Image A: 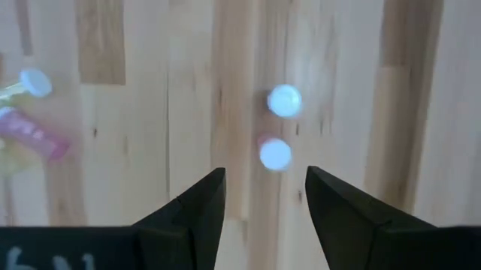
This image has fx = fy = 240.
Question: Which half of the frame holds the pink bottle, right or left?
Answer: left

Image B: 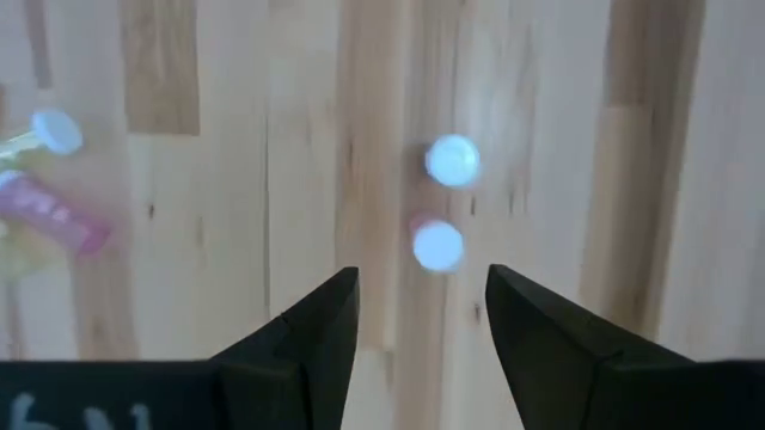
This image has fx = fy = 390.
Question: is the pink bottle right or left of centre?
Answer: left

